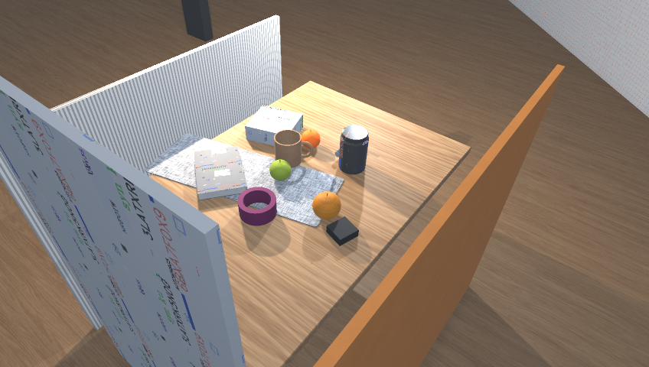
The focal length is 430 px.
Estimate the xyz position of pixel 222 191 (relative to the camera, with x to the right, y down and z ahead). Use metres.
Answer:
(-0.292, 0.023, 1.238)

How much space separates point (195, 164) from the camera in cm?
131.3

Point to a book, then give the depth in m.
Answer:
(219, 173), 1.288 m

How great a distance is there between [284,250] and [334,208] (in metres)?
0.173

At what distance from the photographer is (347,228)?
1.143 m

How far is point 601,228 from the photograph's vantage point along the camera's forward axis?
7.002 feet

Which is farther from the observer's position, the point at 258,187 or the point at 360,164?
the point at 360,164

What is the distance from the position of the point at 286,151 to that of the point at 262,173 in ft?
0.347

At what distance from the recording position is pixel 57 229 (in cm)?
102.2

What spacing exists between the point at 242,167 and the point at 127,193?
29.47 inches

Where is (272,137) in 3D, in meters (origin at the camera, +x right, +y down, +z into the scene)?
(-0.172, -0.152, 1.418)

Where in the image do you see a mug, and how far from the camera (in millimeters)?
(291, 151), 1309 millimeters

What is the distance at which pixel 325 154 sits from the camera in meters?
1.414

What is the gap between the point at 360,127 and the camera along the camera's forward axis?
4.269 feet

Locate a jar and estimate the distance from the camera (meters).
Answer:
[353,149], 1.271 meters

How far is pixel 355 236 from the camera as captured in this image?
114.9cm

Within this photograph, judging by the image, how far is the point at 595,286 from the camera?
1.875 metres

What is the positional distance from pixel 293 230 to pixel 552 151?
2.060 meters

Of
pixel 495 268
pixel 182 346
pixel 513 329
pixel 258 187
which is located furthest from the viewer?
pixel 495 268

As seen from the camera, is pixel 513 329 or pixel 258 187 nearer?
pixel 258 187
